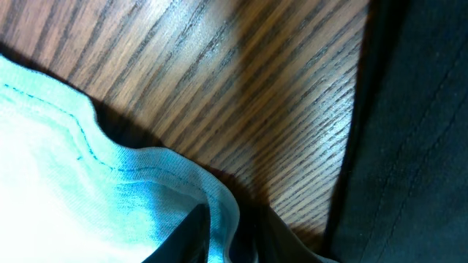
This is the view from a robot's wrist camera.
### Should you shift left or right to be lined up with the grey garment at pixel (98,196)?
left

